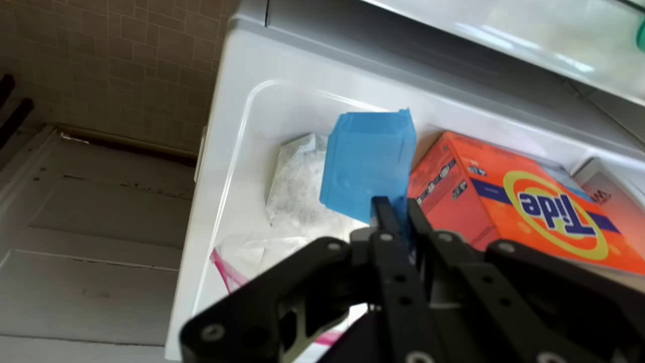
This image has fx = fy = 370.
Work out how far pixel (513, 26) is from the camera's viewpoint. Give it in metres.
Approximately 0.387 metres
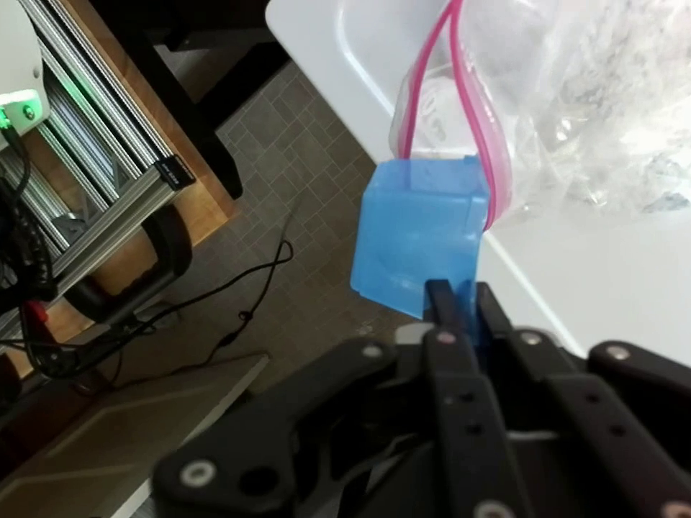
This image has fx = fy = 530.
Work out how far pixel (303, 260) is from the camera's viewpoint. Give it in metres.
Approximately 1.588 metres
